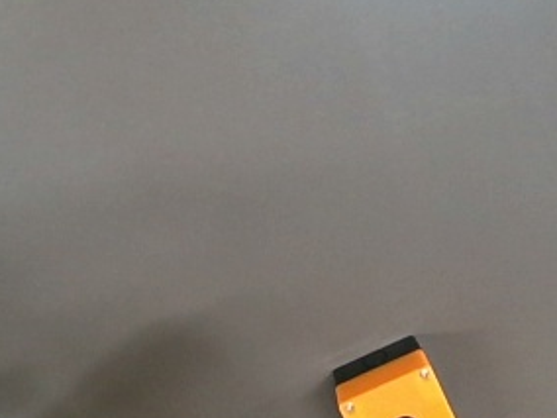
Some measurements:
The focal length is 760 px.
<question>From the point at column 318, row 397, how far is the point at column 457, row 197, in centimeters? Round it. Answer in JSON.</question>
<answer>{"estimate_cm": 19}</answer>
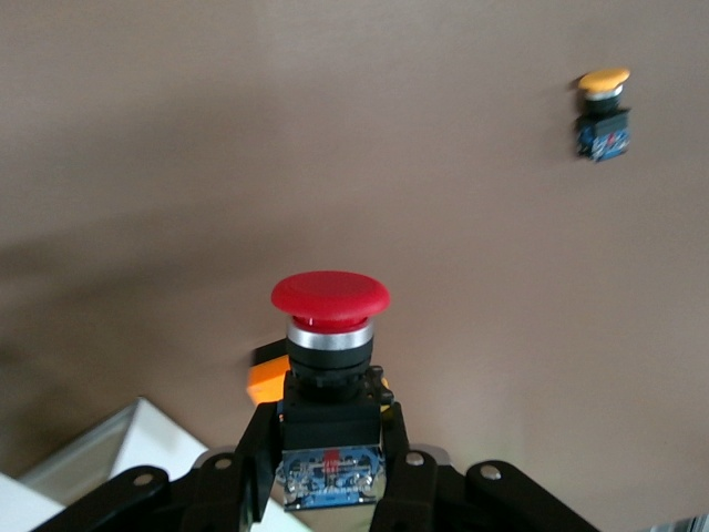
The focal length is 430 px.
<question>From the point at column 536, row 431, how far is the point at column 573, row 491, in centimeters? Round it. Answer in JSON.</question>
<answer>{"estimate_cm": 18}</answer>
